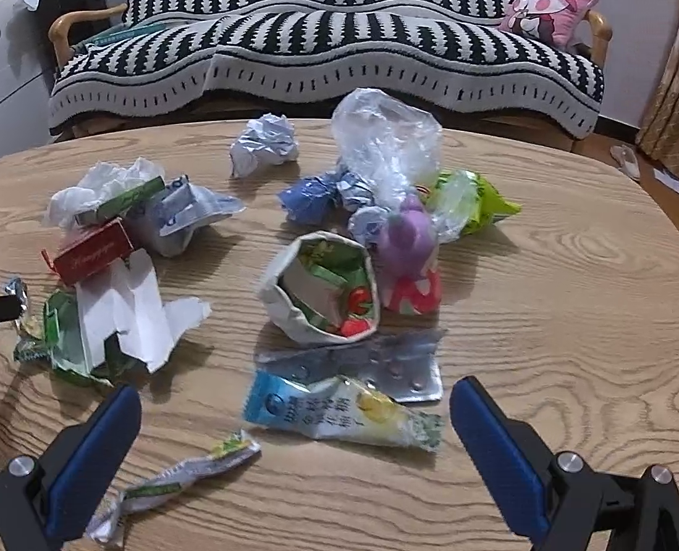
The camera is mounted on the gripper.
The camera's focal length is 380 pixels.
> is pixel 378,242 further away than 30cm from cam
No
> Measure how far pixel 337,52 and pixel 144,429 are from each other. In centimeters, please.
86.9cm
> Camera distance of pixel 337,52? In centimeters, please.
78.6cm
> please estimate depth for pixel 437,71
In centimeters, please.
80.0cm
